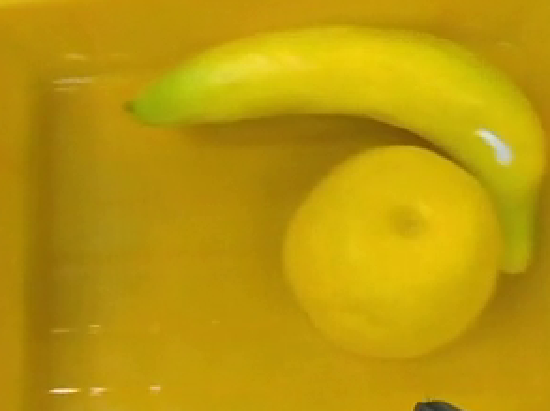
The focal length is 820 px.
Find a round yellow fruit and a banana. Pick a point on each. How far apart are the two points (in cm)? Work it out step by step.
Round yellow fruit: at (397, 239), depth ≈ 26.9 cm
Banana: at (408, 79), depth ≈ 28.2 cm
Gap in the image plane ≈ 5.7 cm
Depth gap = 28.2 - 26.9 = 1.3 cm
Distance = sqrt(gap in the image plane^2 + depth gap^2) = sqrt(5.7^2 + 1.3^2) = 5.8 cm
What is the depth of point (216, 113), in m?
0.31
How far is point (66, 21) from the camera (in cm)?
32.8
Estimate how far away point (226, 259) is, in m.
0.35
